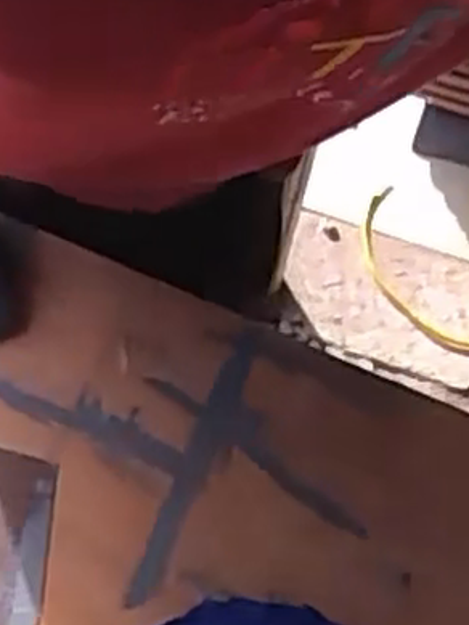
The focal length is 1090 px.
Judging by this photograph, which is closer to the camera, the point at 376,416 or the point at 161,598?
the point at 161,598

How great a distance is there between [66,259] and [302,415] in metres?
0.167

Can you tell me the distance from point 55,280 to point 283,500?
18.4 centimetres

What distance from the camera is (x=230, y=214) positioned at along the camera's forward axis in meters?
0.763

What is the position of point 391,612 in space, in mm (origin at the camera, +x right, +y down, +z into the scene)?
(83, 161, 586)

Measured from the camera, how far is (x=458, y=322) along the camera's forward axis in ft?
5.024

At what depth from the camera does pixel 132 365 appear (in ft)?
2.066

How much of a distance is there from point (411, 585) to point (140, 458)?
0.164 m

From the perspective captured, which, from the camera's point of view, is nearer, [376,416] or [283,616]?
[283,616]

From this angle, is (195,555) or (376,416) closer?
(195,555)

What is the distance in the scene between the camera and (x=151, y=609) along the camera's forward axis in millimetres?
563

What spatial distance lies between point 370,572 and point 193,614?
0.332 feet

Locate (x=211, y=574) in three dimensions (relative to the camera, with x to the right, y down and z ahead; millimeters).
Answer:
(-12, 140, 580)

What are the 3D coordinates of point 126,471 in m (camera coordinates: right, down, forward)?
(-0.060, 0.088, 0.598)

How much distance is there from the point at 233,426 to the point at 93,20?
0.388 m

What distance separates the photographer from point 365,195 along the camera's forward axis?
1.578 meters

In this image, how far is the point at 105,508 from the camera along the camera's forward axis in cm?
58.5

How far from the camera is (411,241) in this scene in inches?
62.00

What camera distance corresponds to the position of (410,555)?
0.610m

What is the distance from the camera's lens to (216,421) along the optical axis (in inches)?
24.46

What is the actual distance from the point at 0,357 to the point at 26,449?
0.056 metres
